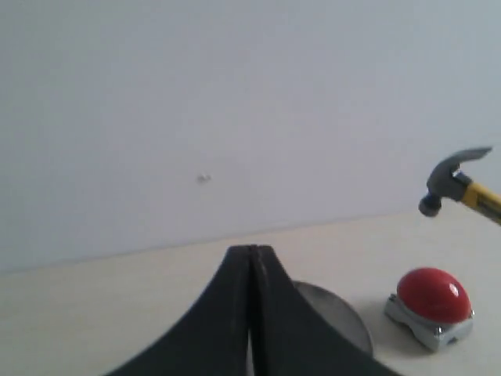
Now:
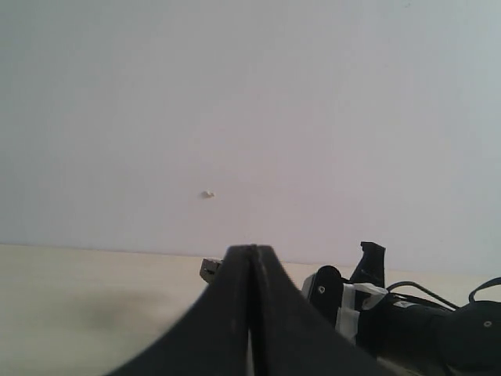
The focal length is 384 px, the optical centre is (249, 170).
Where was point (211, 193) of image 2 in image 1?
[207, 176]
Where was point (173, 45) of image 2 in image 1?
[127, 23]
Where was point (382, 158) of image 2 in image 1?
[386, 103]
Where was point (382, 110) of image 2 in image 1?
[381, 49]
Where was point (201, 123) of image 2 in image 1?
[180, 106]
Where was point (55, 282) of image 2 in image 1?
[63, 307]
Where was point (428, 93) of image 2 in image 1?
[431, 20]
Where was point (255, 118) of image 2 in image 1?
[239, 88]
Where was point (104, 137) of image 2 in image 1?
[76, 143]
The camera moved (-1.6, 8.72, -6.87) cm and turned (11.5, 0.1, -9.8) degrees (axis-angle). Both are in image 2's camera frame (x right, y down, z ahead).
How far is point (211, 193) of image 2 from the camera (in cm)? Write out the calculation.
Match in image 1: (207, 176)
Lens distortion: small
With the camera's turn undone = (207, 176) rotated by (-11.5, -0.1, 9.8) degrees = (198, 246)
Parallax in y = 246 - 193 = 53 px
Pixels from centre = 246 - 170 = 76 px
Depth = (focal length · move down - pixels from centre · move ahead) / parallax = (384 · 8.72 - 76 · (-6.87)) / 53 = (3348.48 - (-522.12)) / 53 = 3870.6 / 53 = 73.0 cm
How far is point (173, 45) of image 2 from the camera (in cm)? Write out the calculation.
Match in image 1: (127, 23)
Lens distortion: small
With the camera's turn undone = (127, 23) rotated by (-11.5, -0.1, 9.8) degrees = (152, 89)
Parallax in y = 89 - 45 = 44 px
Pixels from centre = 89 - 170 = -81 px
Depth = (focal length · move down - pixels from centre · move ahead) / parallax = (384 · 8.72 - (-81) · (-6.87)) / 44 = (3348.48 - 556.47) / 44 = 2792.01 / 44 = 63.5 cm
